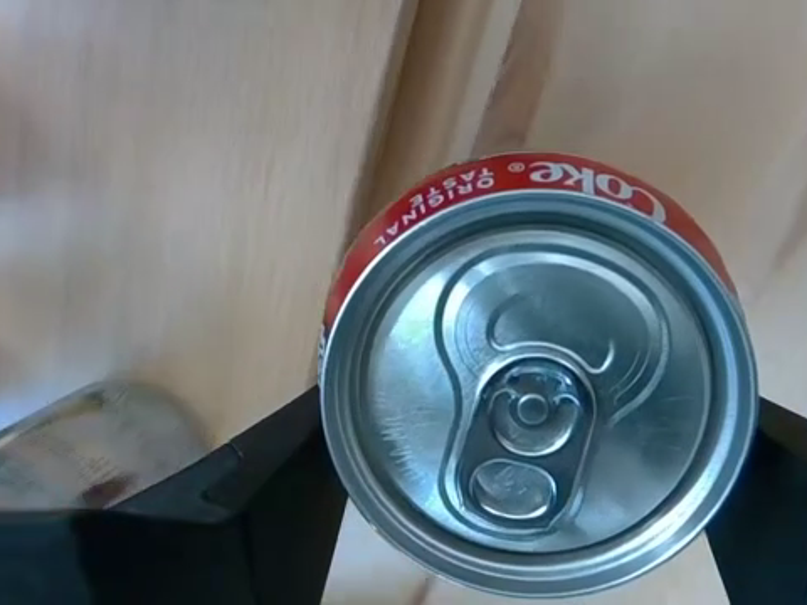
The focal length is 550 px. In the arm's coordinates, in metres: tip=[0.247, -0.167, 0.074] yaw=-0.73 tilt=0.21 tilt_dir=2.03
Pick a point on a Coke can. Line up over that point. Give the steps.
Coke can: at (540, 392)
Spot straight below the gripper: (506, 401)
Gap right in the image ~ 0.007 m
Gap up in the image ~ 0.017 m
Image right, in the arm's axes = (cos(yaw), sin(yaw)) = (cos(-0.73), sin(-0.73)) = (0.745, -0.667)
Image up, in the arm's axes = (-sin(yaw), cos(yaw)) = (0.667, 0.745)
Move = gap right * image right + gap up * image up = 0.007 * (0.745, -0.667) + 0.017 * (0.667, 0.745) = (0.017, 0.008) m
Goal = tip + move = (0.247, -0.167) + (0.017, 0.008) = (0.264, -0.159) m
Distance to move = sqrt(0.017**2 + 0.008**2) = 0.019 m
Lined up already (within 0.02 m)? 0.019 < 0.02, so yes
